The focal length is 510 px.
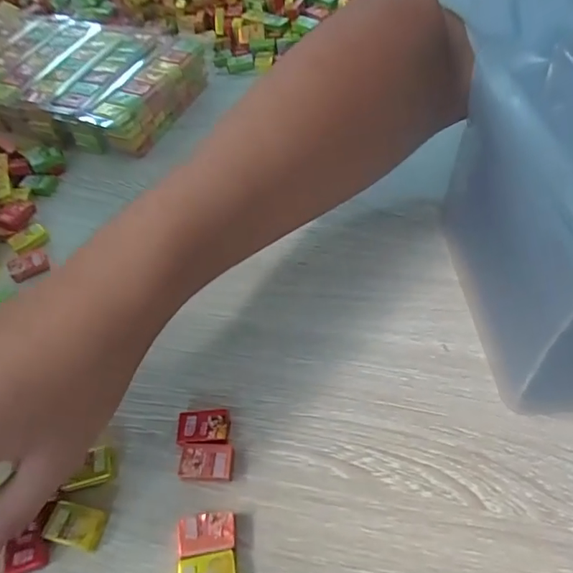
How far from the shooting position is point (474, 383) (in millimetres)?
268

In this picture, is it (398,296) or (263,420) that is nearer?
(263,420)

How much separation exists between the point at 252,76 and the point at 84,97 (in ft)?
0.551

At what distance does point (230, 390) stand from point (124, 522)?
3.22 inches

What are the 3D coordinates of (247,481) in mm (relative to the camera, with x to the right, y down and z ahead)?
(-19, 96, 251)

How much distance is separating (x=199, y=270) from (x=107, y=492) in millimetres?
122

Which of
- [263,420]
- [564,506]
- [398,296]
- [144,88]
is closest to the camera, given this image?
[564,506]

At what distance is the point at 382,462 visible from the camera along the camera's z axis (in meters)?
0.249

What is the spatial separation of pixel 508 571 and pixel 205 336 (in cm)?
19.3

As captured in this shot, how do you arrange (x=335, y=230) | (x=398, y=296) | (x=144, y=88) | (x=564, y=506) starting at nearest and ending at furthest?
(x=564, y=506) → (x=398, y=296) → (x=335, y=230) → (x=144, y=88)

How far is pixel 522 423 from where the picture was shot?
0.252 m

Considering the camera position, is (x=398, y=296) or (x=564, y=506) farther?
(x=398, y=296)

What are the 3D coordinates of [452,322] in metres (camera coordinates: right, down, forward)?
(0.095, 0.020, 0.292)

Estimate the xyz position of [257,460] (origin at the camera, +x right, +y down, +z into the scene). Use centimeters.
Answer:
(-1.5, 8.8, 25.7)

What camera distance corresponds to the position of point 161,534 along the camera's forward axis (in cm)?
24.1

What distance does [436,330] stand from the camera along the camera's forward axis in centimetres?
29.1

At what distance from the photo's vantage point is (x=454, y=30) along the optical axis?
273mm

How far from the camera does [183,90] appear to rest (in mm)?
458

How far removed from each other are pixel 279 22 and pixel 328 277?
13.17 inches

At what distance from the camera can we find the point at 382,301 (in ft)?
1.014

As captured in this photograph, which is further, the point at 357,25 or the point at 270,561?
the point at 357,25

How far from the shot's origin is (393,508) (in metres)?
0.236

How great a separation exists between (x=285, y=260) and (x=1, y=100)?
0.309 metres
